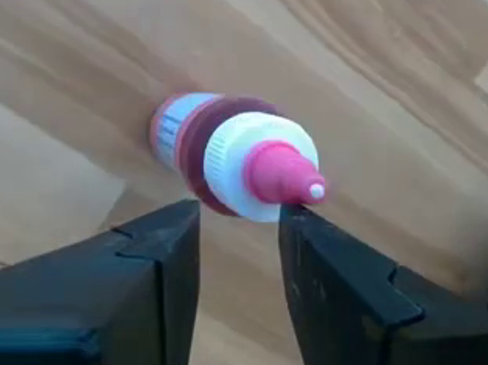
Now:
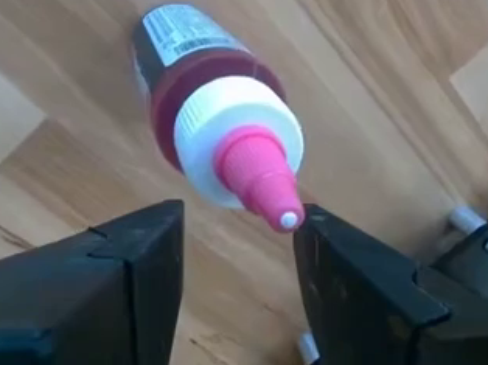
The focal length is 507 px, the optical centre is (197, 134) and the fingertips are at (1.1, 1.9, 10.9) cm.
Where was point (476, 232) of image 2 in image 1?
out of view
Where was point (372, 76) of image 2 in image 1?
[405, 94]
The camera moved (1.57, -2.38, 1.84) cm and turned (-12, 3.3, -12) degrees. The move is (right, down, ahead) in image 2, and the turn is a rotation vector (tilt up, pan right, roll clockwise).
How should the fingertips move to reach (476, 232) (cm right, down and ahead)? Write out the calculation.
In image 1: out of view, so can't triangulate
Depth by eye ≈ 23.7 cm
Right of the camera = (x - centre x) · depth / focal length = (476 - 197) · 23.7 / 507 = 13.0 cm
Down from the camera = (y - centre y) · depth / focal length = (232 - 134) · 23.7 / 507 = 4.6 cm
From the fingertips = (right, down, depth) - fingertips = (13.0, 4.6, 23.7) - (1.1, 1.9, 10.9) = (11.9, 2.7, 12.8) cm
Would closing now pinch that exact spot? no
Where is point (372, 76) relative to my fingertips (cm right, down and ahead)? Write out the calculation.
In image 1: (405, 94)
Lens distortion: small
With the camera's turn undone = (405, 94) rotated by (12, -3.3, 12) degrees = (392, 29)
Parallax in y = 29 - 76 = -47 px
Pixels from centre = 29 - 134 = -105 px
Depth = (focal length · move down - pixels from centre · move ahead) / parallax = (507 · (-2.38) - (-105) · 1.84) / (-47) = (-1206.66 - (-193.2)) / (-47) = -1013.46 / (-47) = 21.6 cm
Right of the camera = (x - centre x) · depth / focal length = (372 - 197) · 21.6 / 507 = 7.5 cm
Down from the camera = (y - centre y) · depth / focal length = (76 - 134) · 21.6 / 507 = -2.5 cm
From the fingertips = (right, down, depth) - fingertips = (7.5, -2.5, 21.6) - (1.1, 1.9, 10.9) = (6.4, -4.4, 10.7) cm
Would closing now pinch that exact spot? no
